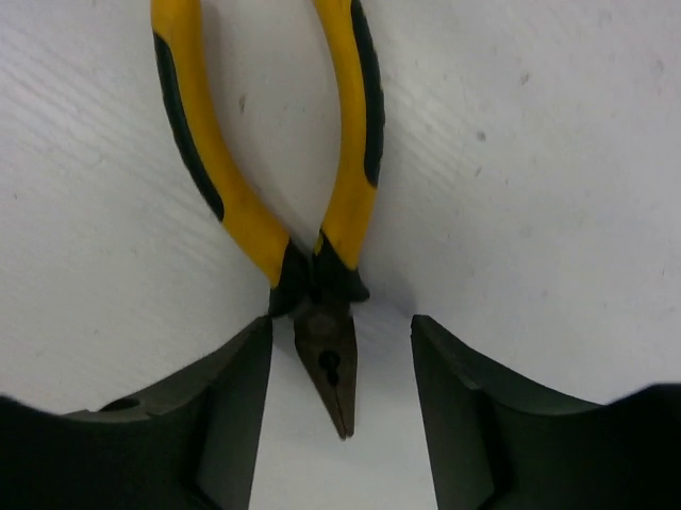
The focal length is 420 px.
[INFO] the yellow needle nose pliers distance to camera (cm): 14.0
